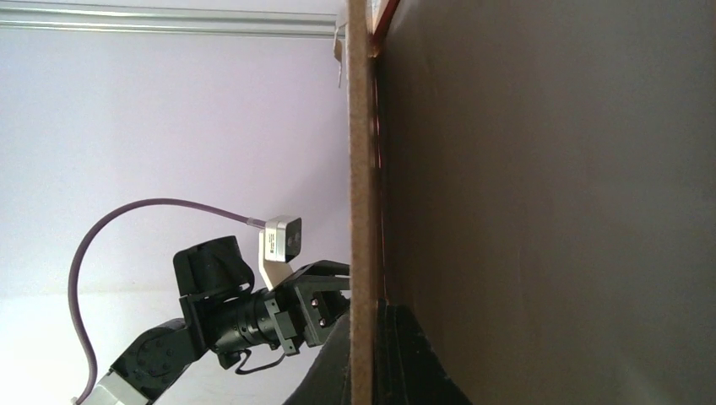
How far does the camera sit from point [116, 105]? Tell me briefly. About 0.591 m.
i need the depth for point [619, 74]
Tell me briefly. Estimated at 0.101 m.
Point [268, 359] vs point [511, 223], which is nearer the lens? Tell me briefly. Point [511, 223] sits closer.
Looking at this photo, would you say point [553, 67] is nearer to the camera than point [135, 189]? yes
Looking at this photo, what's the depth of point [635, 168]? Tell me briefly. Estimated at 0.097 m.
